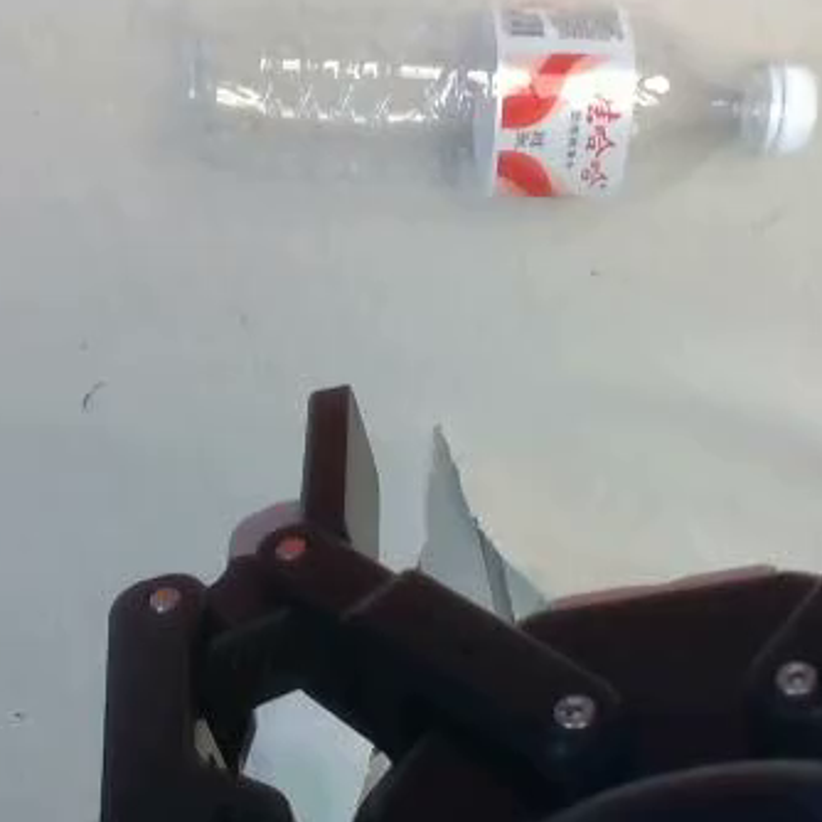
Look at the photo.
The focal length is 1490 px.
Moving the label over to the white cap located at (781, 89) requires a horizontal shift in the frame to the right.
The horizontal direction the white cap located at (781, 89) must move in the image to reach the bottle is left.
